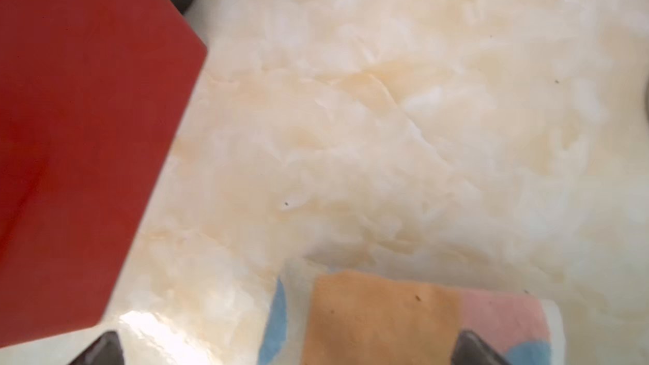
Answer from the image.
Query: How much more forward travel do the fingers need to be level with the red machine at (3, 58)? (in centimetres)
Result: approx. 6.1 cm
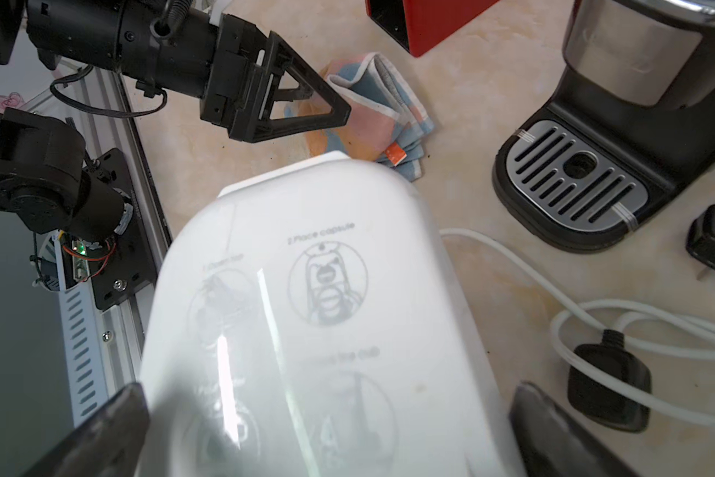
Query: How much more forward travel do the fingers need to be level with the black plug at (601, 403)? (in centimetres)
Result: approx. 9.8 cm
